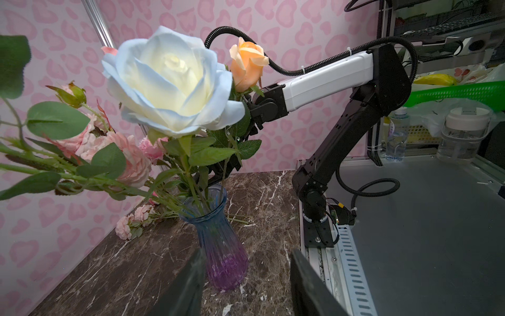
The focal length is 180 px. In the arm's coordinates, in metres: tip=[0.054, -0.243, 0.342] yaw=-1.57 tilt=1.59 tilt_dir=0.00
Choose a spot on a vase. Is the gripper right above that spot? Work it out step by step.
Vase: at (218, 246)
Going straight down, the gripper lands: below the image
Gap right in the image ≈ -0.104 m
Gap up in the image ≈ 0.192 m
Image right, in the arm's axes = (cos(yaw), sin(yaw)) = (cos(-1.57), sin(-1.57)) = (0.001, -1.000)
Image up, in the arm's axes = (-sin(yaw), cos(yaw)) = (1.000, 0.001)
Move = gap right × image right + gap up × image up = -0.104 × (0.001, -1.000) + 0.192 × (1.000, 0.001) = (0.192, 0.104) m
Goal = tip + move = (0.054, -0.243) + (0.192, 0.104) = (0.246, -0.139) m
Distance to move = √(0.192² + 0.104²) = 0.218 m
Lined up (within 0.02 m)? 0.218 ≥ 0.02, so no
